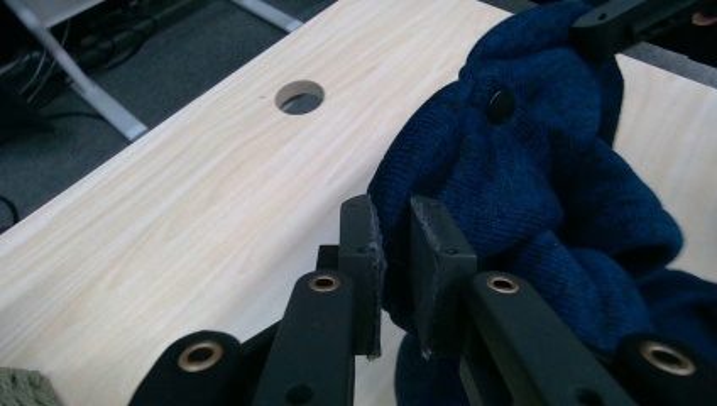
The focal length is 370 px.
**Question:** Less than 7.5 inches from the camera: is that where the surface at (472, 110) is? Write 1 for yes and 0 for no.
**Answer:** 1

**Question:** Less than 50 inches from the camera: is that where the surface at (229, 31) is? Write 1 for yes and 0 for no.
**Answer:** 0

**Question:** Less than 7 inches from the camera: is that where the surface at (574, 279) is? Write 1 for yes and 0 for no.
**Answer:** 1

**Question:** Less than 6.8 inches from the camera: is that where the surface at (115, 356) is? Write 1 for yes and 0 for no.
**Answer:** 0

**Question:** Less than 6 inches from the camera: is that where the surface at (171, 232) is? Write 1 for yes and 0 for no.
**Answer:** 0

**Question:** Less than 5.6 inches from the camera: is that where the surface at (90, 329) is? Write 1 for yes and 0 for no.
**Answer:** 0

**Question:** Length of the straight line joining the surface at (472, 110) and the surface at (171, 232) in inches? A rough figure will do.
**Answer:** Close to 10 inches.

